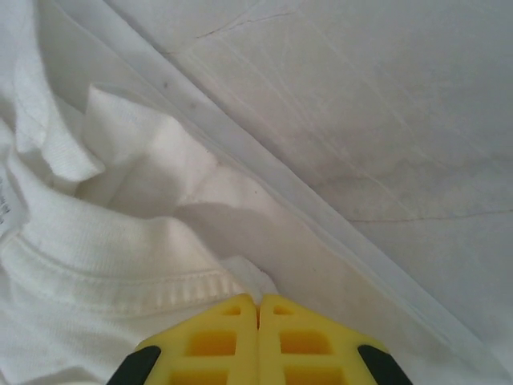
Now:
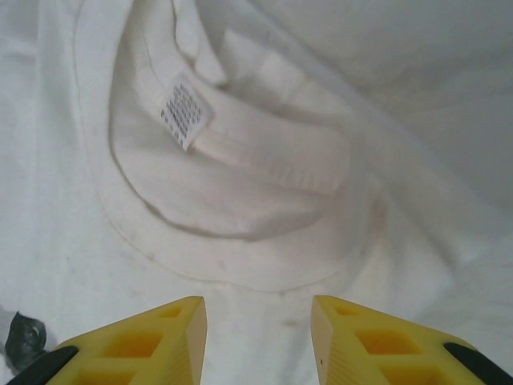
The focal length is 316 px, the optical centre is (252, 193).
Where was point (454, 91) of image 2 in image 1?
[463, 201]
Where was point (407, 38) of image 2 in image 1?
[406, 118]
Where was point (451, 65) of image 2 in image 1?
[462, 164]
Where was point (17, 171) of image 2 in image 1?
out of view
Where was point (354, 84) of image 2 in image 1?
[328, 173]
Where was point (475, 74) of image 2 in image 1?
[493, 181]
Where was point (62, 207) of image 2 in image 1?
out of view
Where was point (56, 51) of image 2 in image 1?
out of view
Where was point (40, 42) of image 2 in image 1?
out of view
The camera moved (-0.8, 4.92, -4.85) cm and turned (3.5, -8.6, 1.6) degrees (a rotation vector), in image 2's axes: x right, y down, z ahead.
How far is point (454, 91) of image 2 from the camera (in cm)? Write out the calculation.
Match in image 1: (463, 201)
Lens distortion: small
Corrected for the turn = (463, 201) rotated by (-3.5, 8.6, -1.6) degrees = (541, 215)
Shift in y = 215 - 91 = 124 px
Pixels from centre = 215 - 193 = 22 px
Depth = (focal length · move down - pixels from centre · move ahead) / shift = (316 · 4.92 - 22 · (-4.85)) / 124 = (1554.72 - (-106.7)) / 124 = 1661.42 / 124 = 13.4 cm
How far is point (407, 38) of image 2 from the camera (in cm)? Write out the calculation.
Match in image 1: (406, 118)
Lens distortion: small
Corrected for the turn = (406, 118) rotated by (-3.5, 8.6, -1.6) degrees = (465, 127)
Shift in y = 127 - 38 = 89 px
Pixels from centre = 127 - 193 = -66 px
Depth = (focal length · move down - pixels from centre · move ahead) / shift = (316 · 4.92 - (-66) · (-4.85)) / 89 = (1554.72 - 320.1) / 89 = 1234.62 / 89 = 13.9 cm
